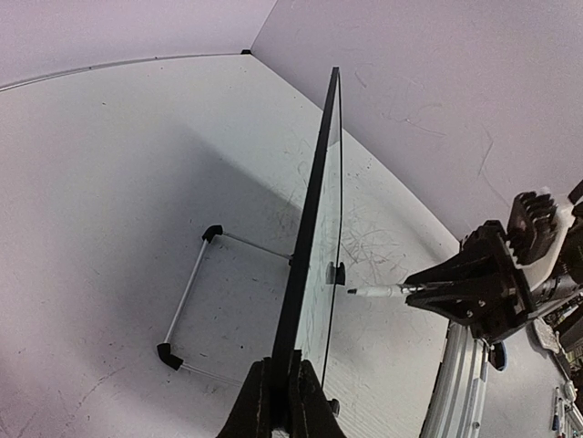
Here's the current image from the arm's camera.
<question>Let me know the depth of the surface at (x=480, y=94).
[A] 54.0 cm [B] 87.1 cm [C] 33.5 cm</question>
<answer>A</answer>
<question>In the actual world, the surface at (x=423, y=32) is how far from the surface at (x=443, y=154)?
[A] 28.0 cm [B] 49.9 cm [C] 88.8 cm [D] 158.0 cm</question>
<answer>A</answer>
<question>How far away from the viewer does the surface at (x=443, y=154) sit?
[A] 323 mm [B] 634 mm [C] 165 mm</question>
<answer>B</answer>
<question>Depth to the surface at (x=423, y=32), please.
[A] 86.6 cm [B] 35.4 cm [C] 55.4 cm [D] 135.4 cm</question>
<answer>C</answer>
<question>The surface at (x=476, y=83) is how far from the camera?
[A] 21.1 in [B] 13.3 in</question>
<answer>A</answer>
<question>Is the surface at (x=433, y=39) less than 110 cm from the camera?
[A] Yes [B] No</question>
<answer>A</answer>
